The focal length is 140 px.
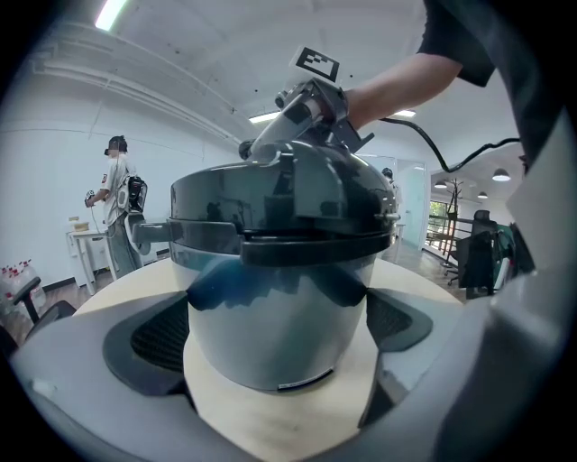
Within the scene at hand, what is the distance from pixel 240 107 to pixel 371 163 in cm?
371.1

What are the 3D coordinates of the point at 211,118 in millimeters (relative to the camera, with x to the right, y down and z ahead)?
(-1850, -2771, 2561)

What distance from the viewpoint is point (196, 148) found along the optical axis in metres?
2.556

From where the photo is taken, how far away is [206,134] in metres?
2.723

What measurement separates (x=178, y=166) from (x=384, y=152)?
16.167ft

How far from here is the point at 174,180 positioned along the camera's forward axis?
7.309 ft

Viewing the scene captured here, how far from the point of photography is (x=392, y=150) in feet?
9.021

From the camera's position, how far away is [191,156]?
97.93 inches

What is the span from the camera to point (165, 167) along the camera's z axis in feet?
6.498

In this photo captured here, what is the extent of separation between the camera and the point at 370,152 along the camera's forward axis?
9.706ft

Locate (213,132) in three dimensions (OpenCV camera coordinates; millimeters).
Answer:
(-1705, -2298, 2561)

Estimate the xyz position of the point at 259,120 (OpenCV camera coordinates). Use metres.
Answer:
(-0.582, -2.395, 2.471)

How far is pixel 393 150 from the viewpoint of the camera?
8.996 ft

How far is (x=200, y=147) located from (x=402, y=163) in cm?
524.6

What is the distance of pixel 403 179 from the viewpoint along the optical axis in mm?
2885
